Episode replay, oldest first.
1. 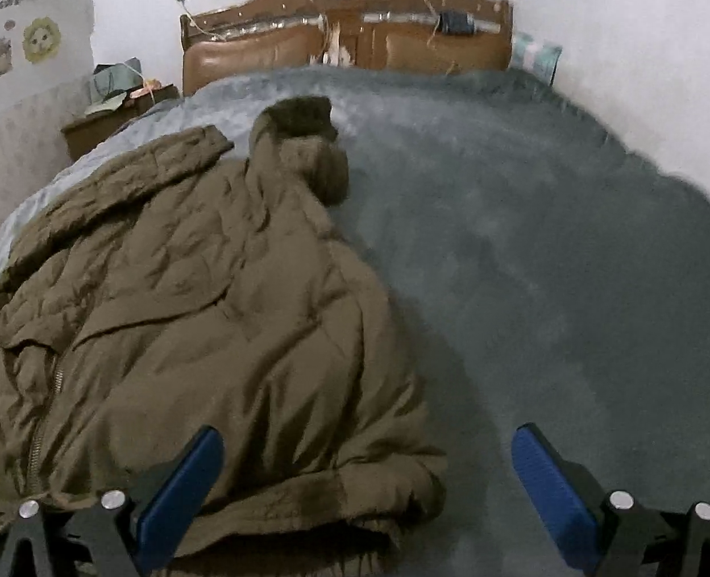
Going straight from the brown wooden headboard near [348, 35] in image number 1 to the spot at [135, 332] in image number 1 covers 183.9 centimetres.
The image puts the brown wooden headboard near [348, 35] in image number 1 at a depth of 147.8 centimetres.
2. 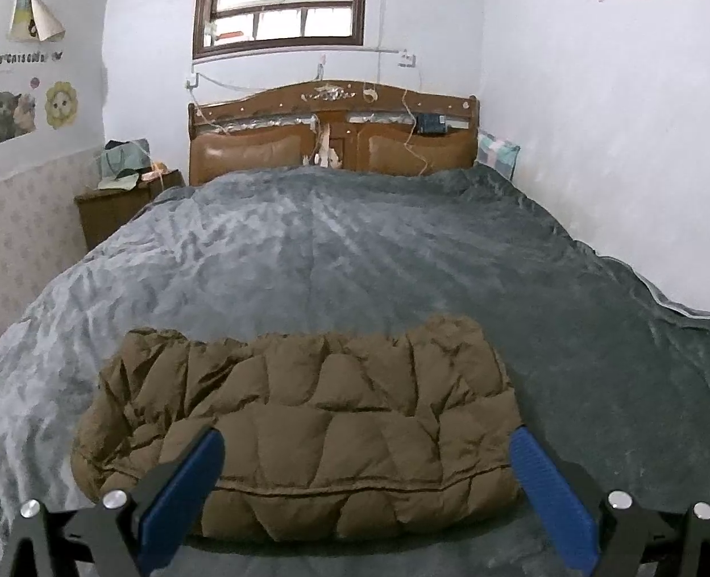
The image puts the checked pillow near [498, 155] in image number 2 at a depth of 160.7 centimetres.
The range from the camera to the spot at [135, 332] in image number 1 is 24.2 centimetres.
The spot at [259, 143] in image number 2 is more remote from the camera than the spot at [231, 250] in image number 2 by 93.1 centimetres.
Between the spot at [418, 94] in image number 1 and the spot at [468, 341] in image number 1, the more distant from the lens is the spot at [418, 94] in image number 1.
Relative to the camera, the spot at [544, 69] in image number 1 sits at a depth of 111.7 centimetres.
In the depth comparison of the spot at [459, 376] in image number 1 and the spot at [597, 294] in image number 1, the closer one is the spot at [459, 376] in image number 1.
